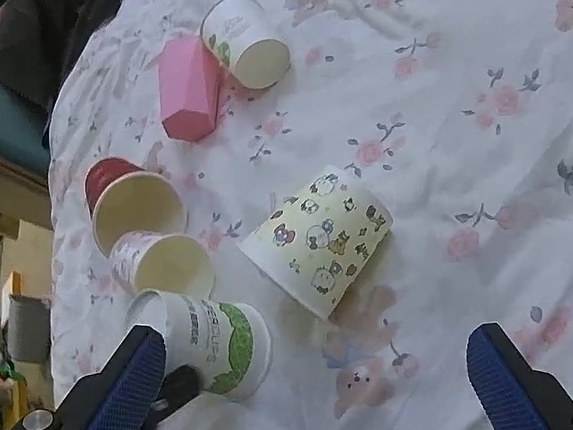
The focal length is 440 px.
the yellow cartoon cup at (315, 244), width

about 0.07 m

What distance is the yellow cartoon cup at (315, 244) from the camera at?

about 0.23 m

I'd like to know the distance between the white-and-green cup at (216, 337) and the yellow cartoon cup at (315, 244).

about 0.09 m

